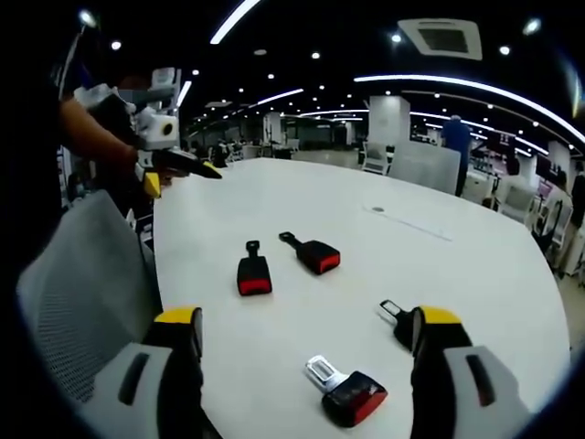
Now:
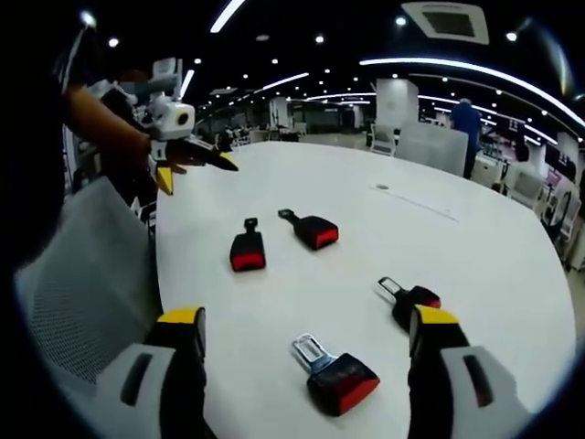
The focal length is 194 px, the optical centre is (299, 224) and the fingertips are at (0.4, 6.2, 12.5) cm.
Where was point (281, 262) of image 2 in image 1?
[285, 286]
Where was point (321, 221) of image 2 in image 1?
[322, 246]
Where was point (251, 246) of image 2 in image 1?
[257, 271]
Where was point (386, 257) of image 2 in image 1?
[385, 280]
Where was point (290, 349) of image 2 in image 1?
[303, 371]
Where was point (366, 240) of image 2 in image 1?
[365, 264]
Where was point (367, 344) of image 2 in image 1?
[373, 362]
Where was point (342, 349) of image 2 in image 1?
[352, 368]
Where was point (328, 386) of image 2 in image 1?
[343, 402]
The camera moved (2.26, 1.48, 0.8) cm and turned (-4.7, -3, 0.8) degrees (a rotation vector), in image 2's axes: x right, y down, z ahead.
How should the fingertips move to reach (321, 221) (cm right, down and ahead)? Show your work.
Same point in image 1: (322, 246)
Lens distortion: too large to triangulate
Depth ≈ 31.6 cm
Right of the camera = (x − centre x) × depth / focal length = (321 − 299) × 31.6 / 194 = 3.6 cm
Down from the camera = (y − centre y) × depth / focal length = (221 − 224) × 31.6 / 194 = -0.5 cm
From the fingertips = (right, down, depth) − fingertips = (3.6, -0.5, 31.6) − (0.4, 6.2, 12.5) = (3.2, -6.7, 19.1) cm
Between the fingers? no
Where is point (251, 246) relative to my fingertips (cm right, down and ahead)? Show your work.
Same point in image 1: (257, 271)
Lens distortion: small
With the camera's turn undone = (257, 271) rotated by (4.7, 3, -0.8) degrees = (269, 255)
Parallax in x = 269 − 251 = 18 px
Pixels from centre = 269 − 299 = -30 px
Depth = (focal length × move right − pixels from centre × move ahead) / parallax = (194 × 2.26 − (-30) × 0.8) / 18 = (438.44 − (-24)) / 18 = 462.44 / 18 = 25.7 cm
Right of the camera = (x − centre x) × depth / focal length = (251 − 299) × 25.7 / 194 = -6.4 cm
Down from the camera = (y − centre y) × depth / focal length = (246 − 224) × 25.7 / 194 = 2.9 cm
From the fingertips = (right, down, depth) − fingertips = (-6.4, 2.9, 25.7) − (0.4, 6.2, 12.5) = (-6.8, -3.3, 13.2) cm
Between the fingers? no
